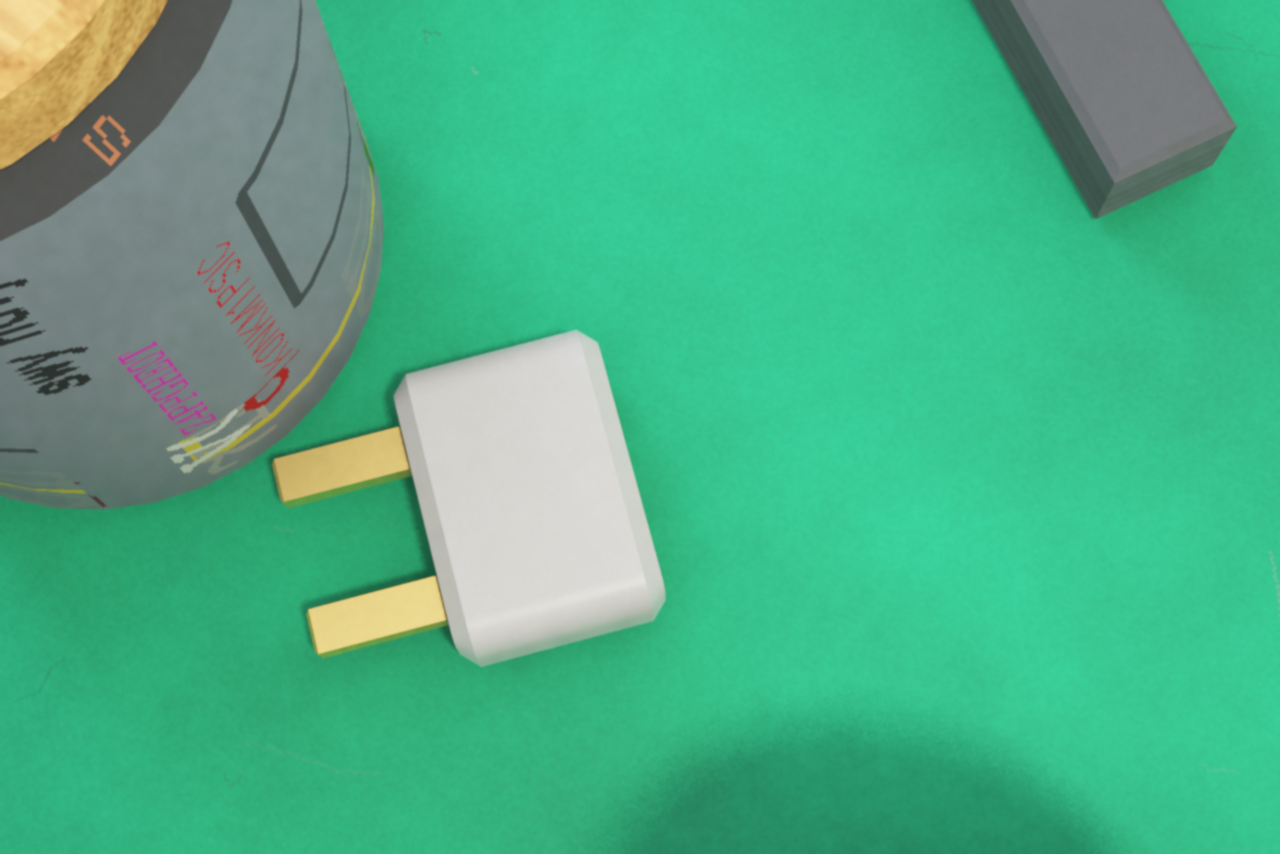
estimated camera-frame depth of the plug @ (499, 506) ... 11.4 inches
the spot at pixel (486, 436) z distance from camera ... 11.5 inches
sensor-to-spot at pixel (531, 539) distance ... 11.4 inches
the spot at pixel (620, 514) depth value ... 11.4 inches
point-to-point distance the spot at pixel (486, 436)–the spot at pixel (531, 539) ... 0.6 inches
